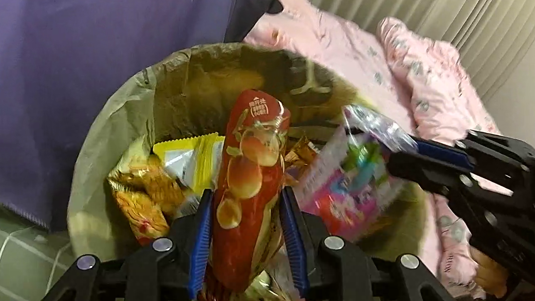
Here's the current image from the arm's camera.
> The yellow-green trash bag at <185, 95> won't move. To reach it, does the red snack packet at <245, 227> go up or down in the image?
Up.
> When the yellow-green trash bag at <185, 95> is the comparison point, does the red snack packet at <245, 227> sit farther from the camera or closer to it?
Closer.
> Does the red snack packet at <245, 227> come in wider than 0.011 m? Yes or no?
Yes.
